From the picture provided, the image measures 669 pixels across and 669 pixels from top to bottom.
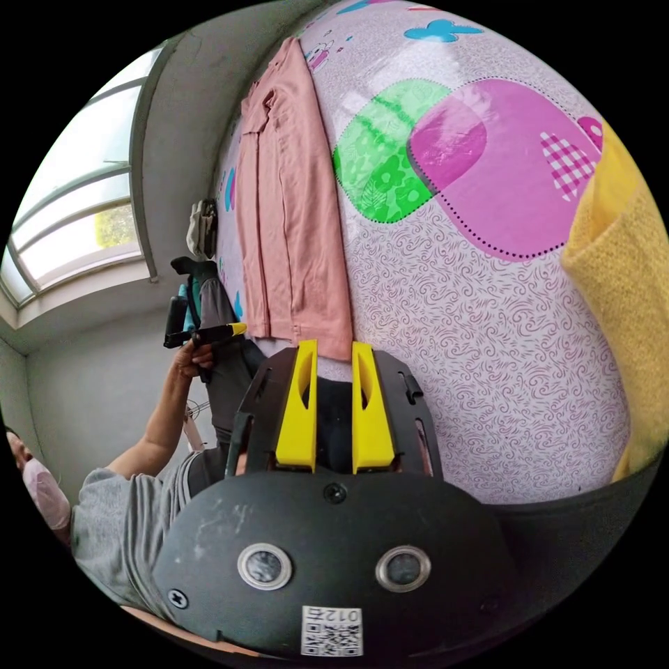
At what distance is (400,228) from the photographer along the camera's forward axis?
0.134 m

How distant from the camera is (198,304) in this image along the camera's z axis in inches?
34.03

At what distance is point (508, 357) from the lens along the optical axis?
94 mm

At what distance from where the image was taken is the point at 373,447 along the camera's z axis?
6.2 centimetres

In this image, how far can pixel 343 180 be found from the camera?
0.160 meters

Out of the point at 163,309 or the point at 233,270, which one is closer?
the point at 233,270

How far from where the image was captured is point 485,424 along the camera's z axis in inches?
4.33

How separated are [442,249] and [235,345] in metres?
0.490

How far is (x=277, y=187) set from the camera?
0.248 m

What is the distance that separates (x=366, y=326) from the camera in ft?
0.610

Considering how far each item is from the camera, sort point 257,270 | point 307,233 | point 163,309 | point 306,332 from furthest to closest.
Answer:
point 163,309 → point 257,270 → point 306,332 → point 307,233

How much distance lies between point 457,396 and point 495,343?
50 millimetres

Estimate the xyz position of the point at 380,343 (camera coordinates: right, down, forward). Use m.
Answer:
(0.043, 0.003, 0.176)

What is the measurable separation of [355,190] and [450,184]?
9.2 cm

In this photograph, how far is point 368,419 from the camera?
0.237 ft

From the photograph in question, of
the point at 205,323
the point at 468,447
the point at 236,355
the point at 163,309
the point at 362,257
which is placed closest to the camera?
the point at 468,447

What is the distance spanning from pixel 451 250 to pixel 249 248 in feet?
1.335

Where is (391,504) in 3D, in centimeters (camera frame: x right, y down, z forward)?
(1.6, 4.5, 4.0)

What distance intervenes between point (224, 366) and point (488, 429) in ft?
1.655

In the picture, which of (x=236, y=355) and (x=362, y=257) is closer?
(x=362, y=257)

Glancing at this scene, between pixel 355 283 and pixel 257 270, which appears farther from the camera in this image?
pixel 257 270

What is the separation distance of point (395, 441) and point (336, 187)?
226mm

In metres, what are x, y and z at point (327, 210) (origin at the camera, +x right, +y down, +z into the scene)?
(-0.007, -0.135, 0.176)
